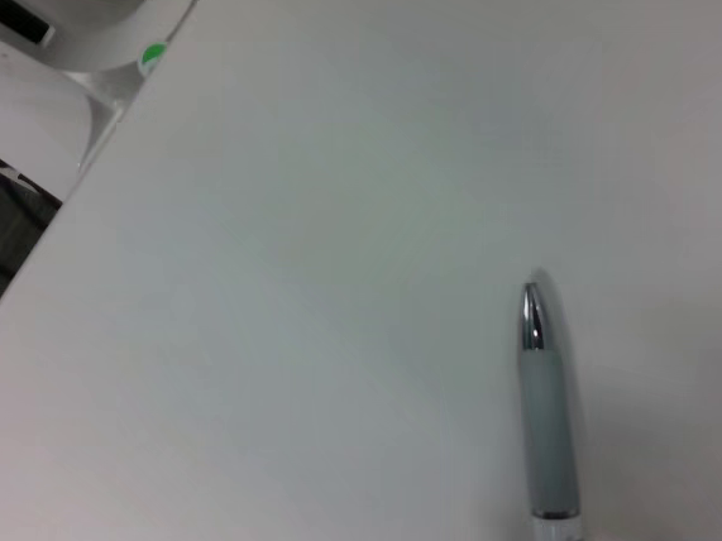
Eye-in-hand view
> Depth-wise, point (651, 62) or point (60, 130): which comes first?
Point (651, 62)
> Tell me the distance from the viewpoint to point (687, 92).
Approx. 18.9 centimetres
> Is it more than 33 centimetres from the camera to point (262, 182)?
Nope
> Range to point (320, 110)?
Approx. 19.7 centimetres
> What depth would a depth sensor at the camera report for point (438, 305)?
Approx. 19.2 centimetres
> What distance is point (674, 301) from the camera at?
Approx. 18.7 centimetres
